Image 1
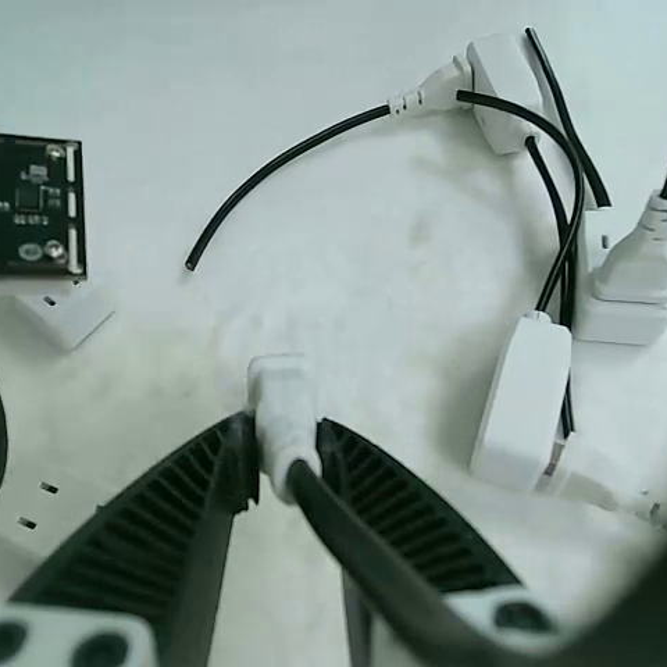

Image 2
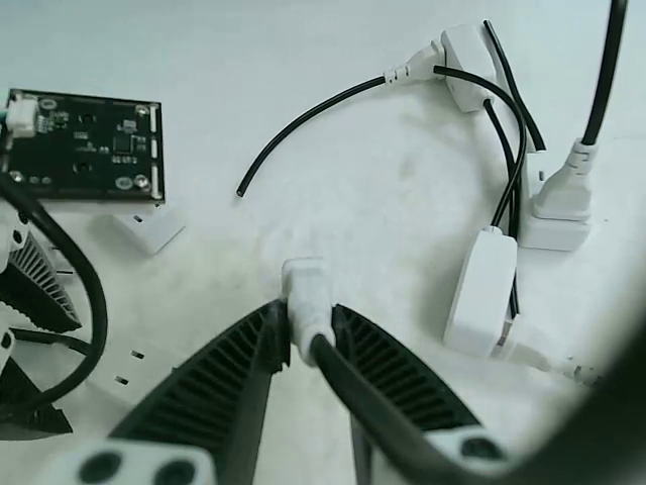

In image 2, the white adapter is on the right.
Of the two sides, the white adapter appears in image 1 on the right.
